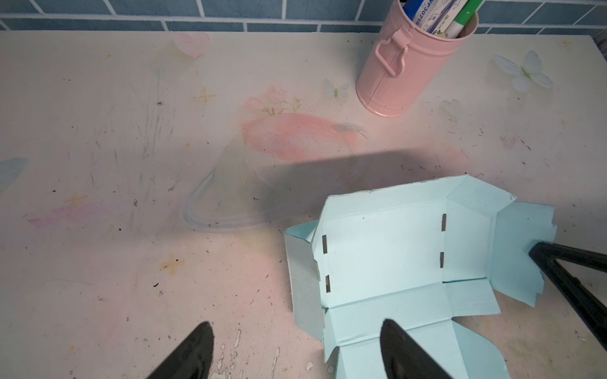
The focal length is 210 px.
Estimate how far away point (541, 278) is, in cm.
20.0
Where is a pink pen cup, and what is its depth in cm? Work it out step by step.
Pixel: (410, 65)
Opposite edges: (375, 41), (439, 70)
Span in the image = √((439 - 375)² + (70 - 41)²) = 70 px
Real span ≈ 8.6 cm
Distance = focal length · real span / span in the image = 210 · 8.6 / 70 = 25.8 cm
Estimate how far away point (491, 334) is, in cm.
26.3
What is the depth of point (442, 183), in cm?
21.4
